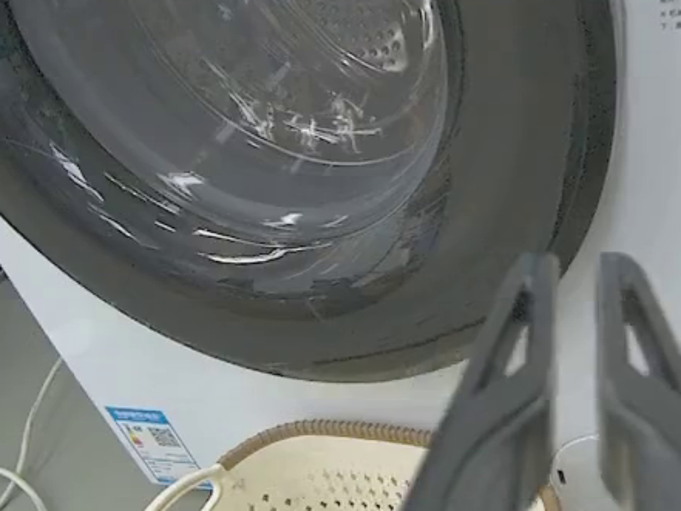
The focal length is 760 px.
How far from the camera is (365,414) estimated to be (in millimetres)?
645

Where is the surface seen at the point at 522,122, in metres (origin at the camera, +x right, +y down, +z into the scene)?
(0.092, -0.069, 0.382)

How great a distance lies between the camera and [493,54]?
375mm

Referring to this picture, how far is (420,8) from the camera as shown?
1.478 ft

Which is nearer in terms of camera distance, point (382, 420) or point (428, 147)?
point (428, 147)

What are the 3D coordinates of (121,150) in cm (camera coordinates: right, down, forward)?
(-15.0, -7.6, 59.8)

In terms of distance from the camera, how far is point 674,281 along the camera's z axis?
43.6cm

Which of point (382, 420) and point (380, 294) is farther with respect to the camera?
point (382, 420)

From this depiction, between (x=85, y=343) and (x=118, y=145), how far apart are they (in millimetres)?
226

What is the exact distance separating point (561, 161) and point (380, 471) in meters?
0.362

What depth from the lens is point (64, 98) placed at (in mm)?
587

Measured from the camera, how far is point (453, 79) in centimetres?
40.3

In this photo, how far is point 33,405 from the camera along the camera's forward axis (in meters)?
1.144

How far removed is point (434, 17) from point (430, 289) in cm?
16.5

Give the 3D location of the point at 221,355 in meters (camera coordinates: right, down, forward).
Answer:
(-0.084, 0.074, 0.609)

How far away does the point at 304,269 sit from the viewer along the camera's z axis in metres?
0.542

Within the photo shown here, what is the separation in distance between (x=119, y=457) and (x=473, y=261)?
0.660m

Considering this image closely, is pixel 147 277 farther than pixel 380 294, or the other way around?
pixel 147 277

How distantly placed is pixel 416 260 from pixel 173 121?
23.0 cm

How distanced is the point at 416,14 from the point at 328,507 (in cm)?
44.0

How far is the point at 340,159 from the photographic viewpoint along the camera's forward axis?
54.6 cm
